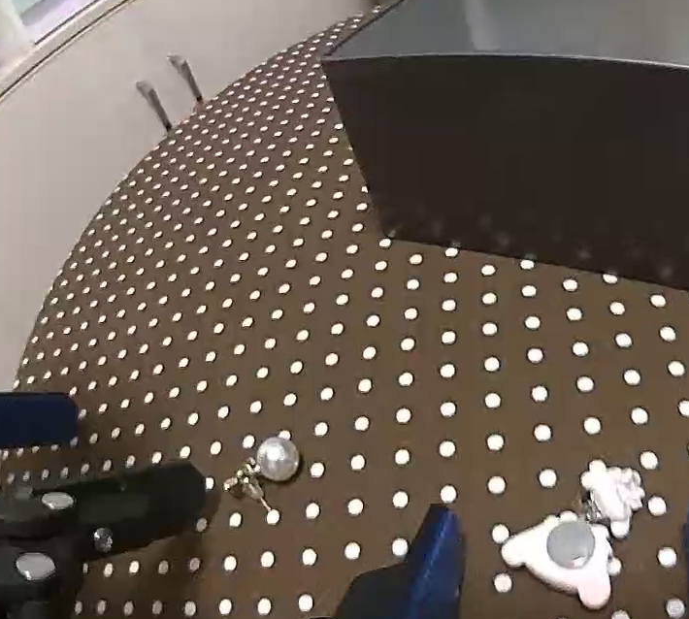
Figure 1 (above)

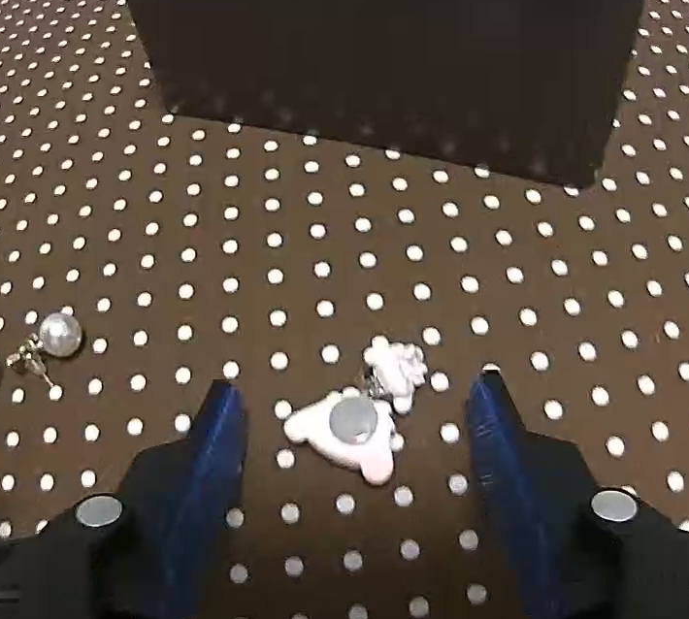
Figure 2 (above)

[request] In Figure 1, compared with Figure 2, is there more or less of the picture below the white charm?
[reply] less
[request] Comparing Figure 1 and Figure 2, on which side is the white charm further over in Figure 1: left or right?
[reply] right
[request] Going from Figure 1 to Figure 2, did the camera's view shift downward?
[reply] yes
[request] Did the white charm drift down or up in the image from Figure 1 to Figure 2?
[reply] up
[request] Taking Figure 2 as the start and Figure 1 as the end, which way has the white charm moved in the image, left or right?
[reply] right
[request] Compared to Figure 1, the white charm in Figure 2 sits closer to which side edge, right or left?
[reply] left
